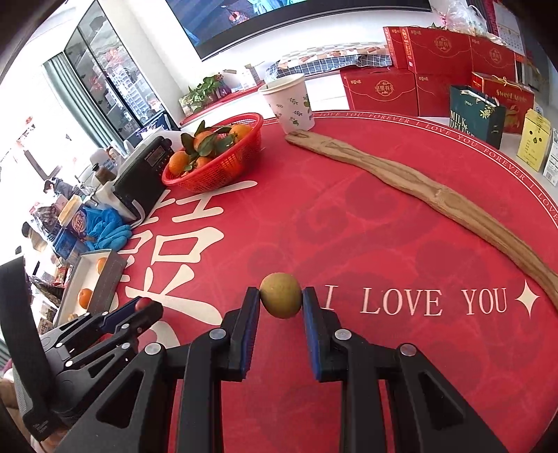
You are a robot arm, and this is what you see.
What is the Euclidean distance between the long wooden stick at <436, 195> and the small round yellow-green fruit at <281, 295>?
approx. 14.8 cm
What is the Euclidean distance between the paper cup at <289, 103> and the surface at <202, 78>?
approx. 191.3 cm
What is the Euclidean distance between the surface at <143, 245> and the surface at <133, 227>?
approx. 8.9 cm
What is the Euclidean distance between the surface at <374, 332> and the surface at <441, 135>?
approx. 25.0 cm
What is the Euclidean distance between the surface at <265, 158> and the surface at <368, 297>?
approx. 23.1 cm
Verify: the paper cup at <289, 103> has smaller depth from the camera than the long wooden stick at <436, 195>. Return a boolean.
false
